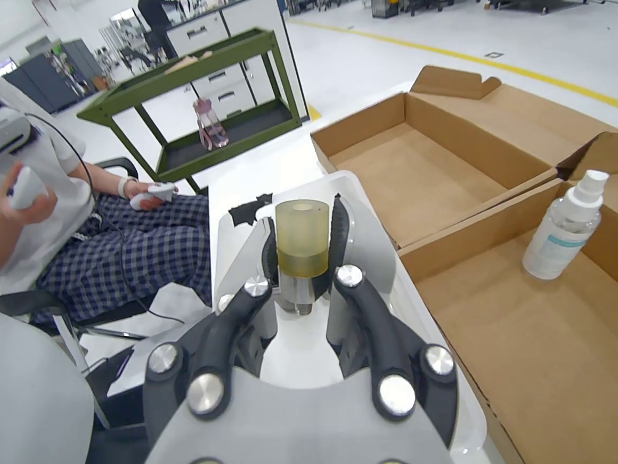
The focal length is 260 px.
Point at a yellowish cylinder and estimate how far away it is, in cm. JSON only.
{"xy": [301, 220], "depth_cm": 10.5}
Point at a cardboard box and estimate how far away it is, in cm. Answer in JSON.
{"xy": [442, 152], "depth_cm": 44.4}
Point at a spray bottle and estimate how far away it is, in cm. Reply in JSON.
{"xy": [570, 220], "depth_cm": 19.8}
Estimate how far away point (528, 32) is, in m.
2.161
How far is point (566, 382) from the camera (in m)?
0.202
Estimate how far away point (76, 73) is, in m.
4.686
